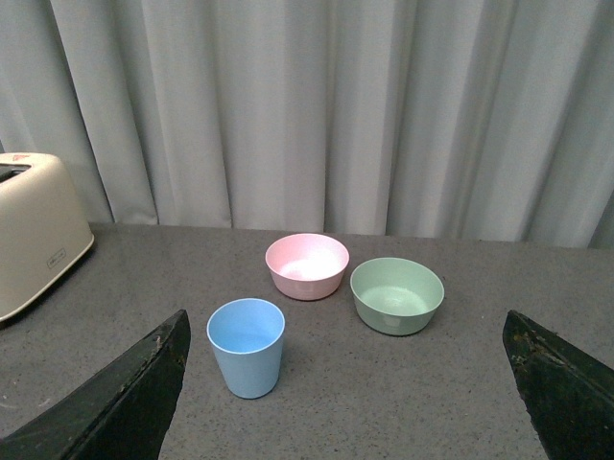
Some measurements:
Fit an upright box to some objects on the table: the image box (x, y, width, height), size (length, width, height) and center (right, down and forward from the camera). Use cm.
blue plastic cup: [207, 298, 78, 101]; [7.7, 7.4, 8.2]; [-6.1, 12.9, 39.9] cm

